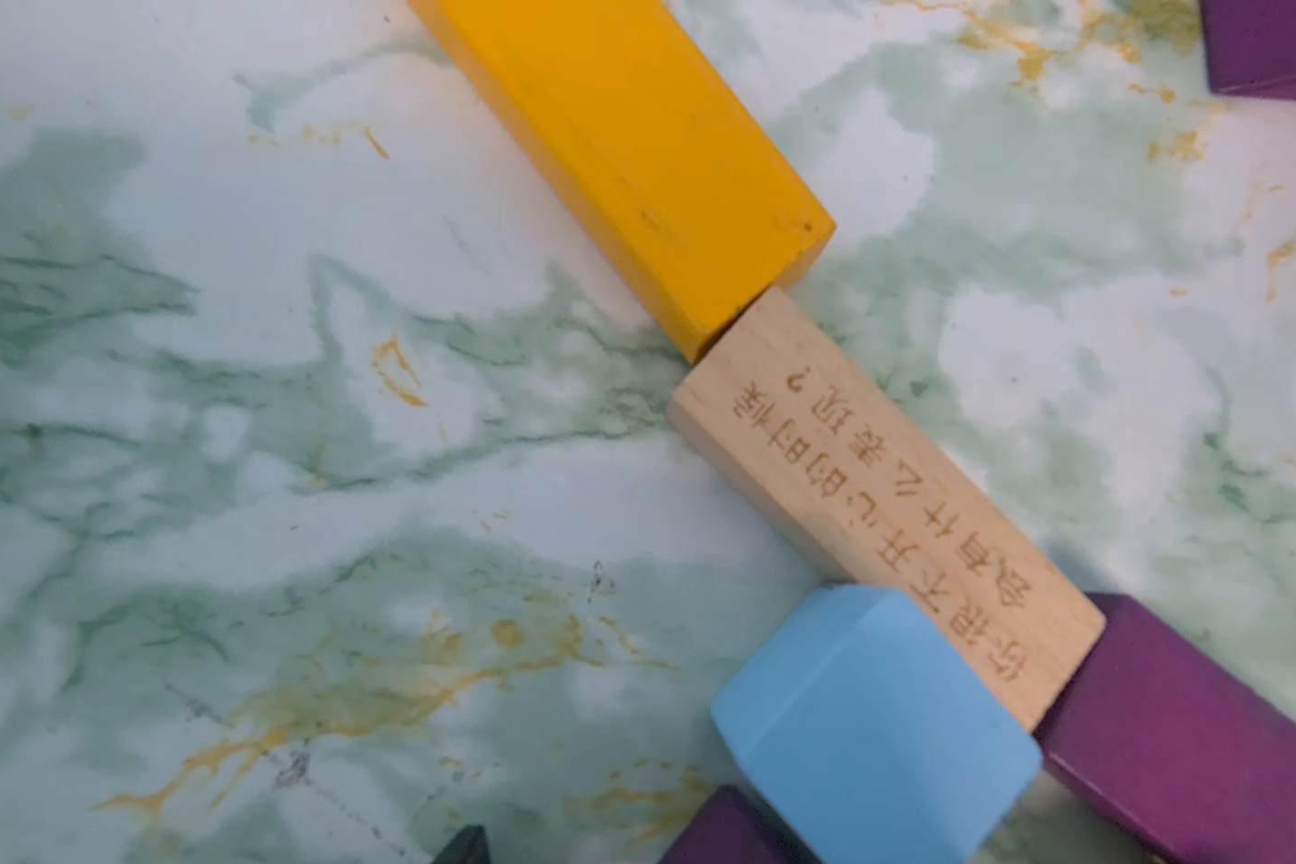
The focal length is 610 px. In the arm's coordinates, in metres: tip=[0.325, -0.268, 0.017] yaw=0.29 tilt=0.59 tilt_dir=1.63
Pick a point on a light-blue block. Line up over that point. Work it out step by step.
Light-blue block: pixel (868, 748)
Spot straight below the gripper: (682, 857)
Gap right in the picture ~ 0.022 m
Gap up in the picture ~ 0.019 m
Picture right, in the arm's axes = (cos(yaw), sin(yaw)) = (cos(0.29), sin(0.29)) = (0.958, 0.286)
Picture up, in the arm's axes = (-sin(yaw), cos(yaw)) = (-0.286, 0.958)
Move = gap right * picture right + gap up * picture up = 0.022 * (0.958, 0.286) + 0.019 * (-0.286, 0.958) = (0.016, 0.024) m
Goal = tip + move = (0.325, -0.268) + (0.016, 0.024) = (0.341, -0.244) m
Distance to move = sqrt(0.016**2 + 0.024**2) = 0.029 m
Already lined up (within 0.02 m)? 0.029 >= 0.02, so no
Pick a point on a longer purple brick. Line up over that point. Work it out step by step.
Longer purple brick: pixel (1214, 767)
Spot straight below the gripper: (682, 857)
Gap right in the picture ~ 0.088 m
Gap up in the picture ~ 0.010 m
Picture right, in the arm's axes = (cos(yaw), sin(yaw)) = (cos(0.29), sin(0.29)) = (0.958, 0.286)
Picture up, in the arm's axes = (-sin(yaw), cos(yaw)) = (-0.286, 0.958)
Move = gap right * picture right + gap up * picture up = 0.088 * (0.958, 0.286) + 0.010 * (-0.286, 0.958) = (0.081, 0.035) m
Goal = tip + move = (0.325, -0.268) + (0.081, 0.035) = (0.406, -0.233) m
Distance to move = sqrt(0.081**2 + 0.035**2) = 0.088 m
Already lined up (within 0.02 m)? 0.088 >= 0.02, so no
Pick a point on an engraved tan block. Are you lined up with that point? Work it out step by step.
Engraved tan block: pixel (886, 512)
Spot straight below the gripper: (682, 857)
Gap right in the picture ~ 0.032 m
Gap up in the picture ~ 0.050 m
Picture right, in the arm's axes = (cos(yaw), sin(yaw)) = (cos(0.29), sin(0.29)) = (0.958, 0.286)
Picture up, in the arm's axes = (-sin(yaw), cos(yaw)) = (-0.286, 0.958)
Move = gap right * picture right + gap up * picture up = 0.032 * (0.958, 0.286) + 0.050 * (-0.286, 0.958) = (0.016, 0.057) m
Goal = tip + move = (0.325, -0.268) + (0.016, 0.057) = (0.341, -0.211) m
Distance to move = sqrt(0.016**2 + 0.057**2) = 0.059 m
Lined up (within 0.02 m)? 0.059 >= 0.02, so no
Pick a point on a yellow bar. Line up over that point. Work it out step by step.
Yellow bar: pixel (632, 143)
Spot straight below the gripper: (682, 857)
Gap right in the picture ~ -0.009 m
Gap up in the picture ~ 0.104 m
Picture right, in the arm's axes = (cos(yaw), sin(yaw)) = (cos(0.29), sin(0.29)) = (0.958, 0.286)
Picture up, in the arm's axes = (-sin(yaw), cos(yaw)) = (-0.286, 0.958)
Move = gap right * picture right + gap up * picture up = -0.009 * (0.958, 0.286) + 0.104 * (-0.286, 0.958) = (-0.038, 0.097) m
Goal = tip + move = (0.325, -0.268) + (-0.038, 0.097) = (0.287, -0.171) m
Distance to move = sqrt((-0.038)**2 + 0.097**2) = 0.104 m
Already lined up (within 0.02 m)? 0.104 >= 0.02, so no
